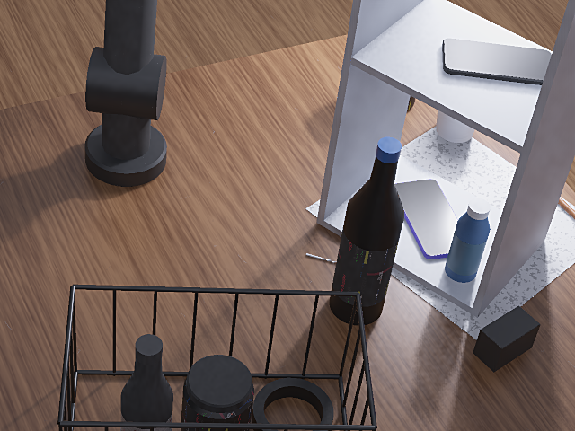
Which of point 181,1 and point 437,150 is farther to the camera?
point 181,1

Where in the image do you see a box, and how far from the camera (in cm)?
(506, 338), 164.5 cm

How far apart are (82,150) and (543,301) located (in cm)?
73.2

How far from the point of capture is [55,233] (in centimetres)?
177.1

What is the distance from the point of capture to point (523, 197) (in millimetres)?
1602

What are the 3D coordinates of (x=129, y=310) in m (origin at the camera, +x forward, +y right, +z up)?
(1.682, -0.216, -0.130)

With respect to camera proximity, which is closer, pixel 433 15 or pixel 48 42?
pixel 433 15

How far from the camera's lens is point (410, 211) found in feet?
6.058

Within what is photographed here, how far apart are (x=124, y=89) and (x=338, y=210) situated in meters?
0.366

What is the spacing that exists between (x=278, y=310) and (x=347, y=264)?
136 millimetres

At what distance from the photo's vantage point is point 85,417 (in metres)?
1.551

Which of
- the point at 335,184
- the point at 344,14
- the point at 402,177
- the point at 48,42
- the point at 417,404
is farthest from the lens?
the point at 344,14

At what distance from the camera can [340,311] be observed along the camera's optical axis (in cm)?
169.7

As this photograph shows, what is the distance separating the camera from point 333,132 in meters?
1.710

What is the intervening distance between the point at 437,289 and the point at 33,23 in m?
2.080

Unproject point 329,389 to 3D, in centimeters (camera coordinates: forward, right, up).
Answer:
(162.0, 5.5, -22.9)

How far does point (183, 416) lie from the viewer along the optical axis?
147.2 centimetres

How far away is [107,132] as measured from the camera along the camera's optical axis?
1821 millimetres
